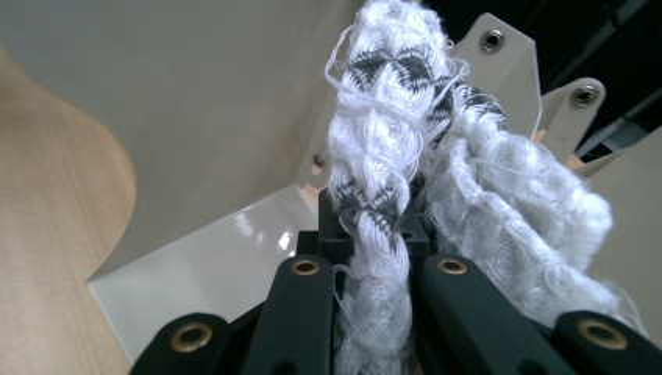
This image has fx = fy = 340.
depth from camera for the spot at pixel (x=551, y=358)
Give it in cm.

4.7 cm from the camera.

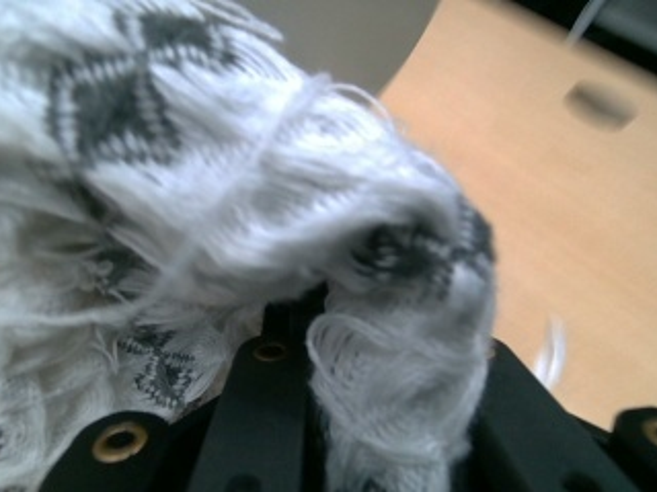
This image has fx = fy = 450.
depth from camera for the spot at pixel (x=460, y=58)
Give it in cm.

35.9 cm from the camera.

